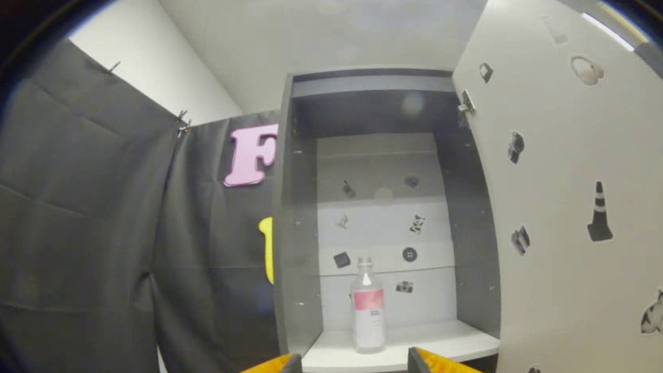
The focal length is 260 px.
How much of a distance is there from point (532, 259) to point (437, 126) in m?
0.207

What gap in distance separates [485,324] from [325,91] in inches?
10.36

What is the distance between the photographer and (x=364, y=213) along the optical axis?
10.20 inches

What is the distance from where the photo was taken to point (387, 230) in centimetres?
24.8

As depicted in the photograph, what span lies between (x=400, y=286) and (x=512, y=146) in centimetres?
17.9

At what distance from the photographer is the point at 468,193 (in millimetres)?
195

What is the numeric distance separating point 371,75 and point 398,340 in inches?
10.53

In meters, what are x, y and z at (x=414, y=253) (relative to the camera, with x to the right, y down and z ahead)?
(0.083, 0.074, 0.233)

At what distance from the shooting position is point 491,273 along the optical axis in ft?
0.485

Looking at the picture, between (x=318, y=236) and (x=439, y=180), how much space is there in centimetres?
14.9

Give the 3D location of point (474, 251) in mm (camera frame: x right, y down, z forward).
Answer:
(120, 58, 181)

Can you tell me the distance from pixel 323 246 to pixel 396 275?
81mm

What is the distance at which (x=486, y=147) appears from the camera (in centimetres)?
15.6

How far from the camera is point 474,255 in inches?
7.10

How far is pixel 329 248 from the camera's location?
24.9cm

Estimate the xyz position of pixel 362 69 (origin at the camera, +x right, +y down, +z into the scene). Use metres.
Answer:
(0.025, -0.127, 0.213)

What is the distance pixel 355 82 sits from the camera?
0.703 ft

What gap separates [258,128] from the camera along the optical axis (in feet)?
1.470

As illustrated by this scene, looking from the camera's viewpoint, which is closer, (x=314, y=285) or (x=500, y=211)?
(x=500, y=211)

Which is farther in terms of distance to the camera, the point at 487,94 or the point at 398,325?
the point at 398,325

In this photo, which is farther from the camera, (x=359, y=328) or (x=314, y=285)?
(x=314, y=285)
